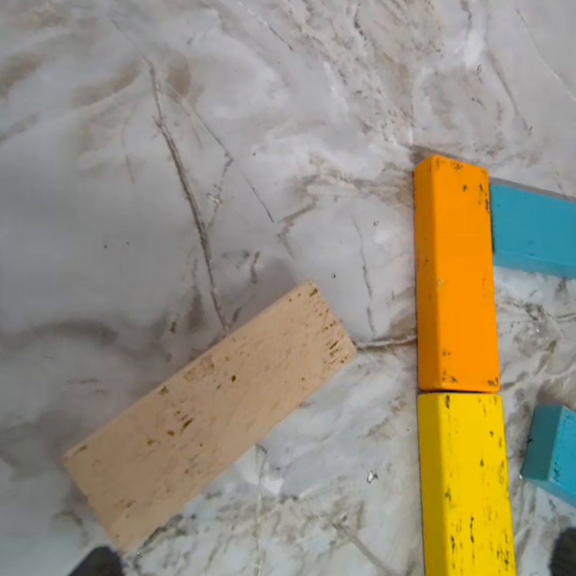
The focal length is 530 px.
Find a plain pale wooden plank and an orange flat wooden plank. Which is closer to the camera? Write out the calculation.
Plain pale wooden plank: pixel (211, 417), depth ~ 15.6 cm
Orange flat wooden plank: pixel (455, 271), depth ~ 20.4 cm
Comparison: 15.6 < 20.4
Closer to the camera: plain pale wooden plank
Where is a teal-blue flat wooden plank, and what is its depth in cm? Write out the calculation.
Location: (564, 234)
Edge pixels: (559, 277), (572, 201)
Size in the image = sqrt((572 - 559)**2 + (277 - 201)**2) = 77 px
Real size ~ 3.3 cm
Depth = focal length * real size / size in the image = 530 * 3.3 / 77 = 22.7 cm
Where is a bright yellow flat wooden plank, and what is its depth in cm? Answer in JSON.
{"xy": [469, 542], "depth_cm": 18.0}
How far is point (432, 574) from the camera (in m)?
0.18
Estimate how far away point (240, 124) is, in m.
0.20
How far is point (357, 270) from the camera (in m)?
0.20
